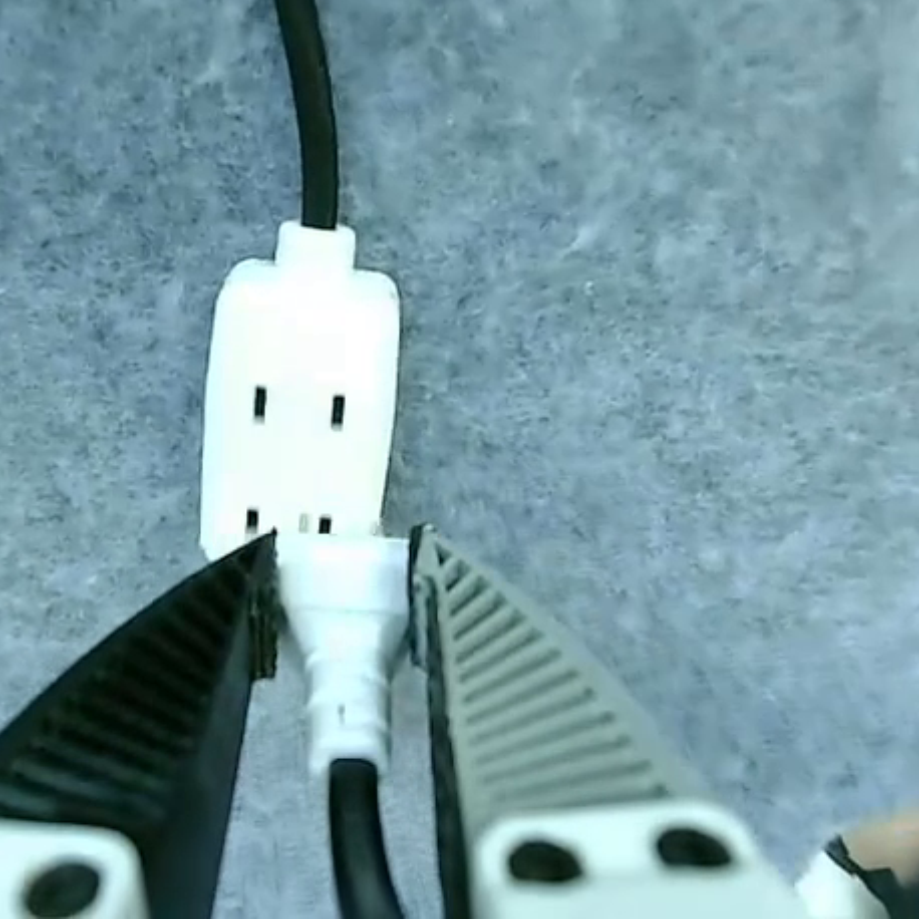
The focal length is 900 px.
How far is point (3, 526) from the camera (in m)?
0.177
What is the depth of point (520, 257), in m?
0.146
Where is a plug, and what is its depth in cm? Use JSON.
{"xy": [301, 362], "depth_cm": 14.0}
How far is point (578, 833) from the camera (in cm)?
7.7
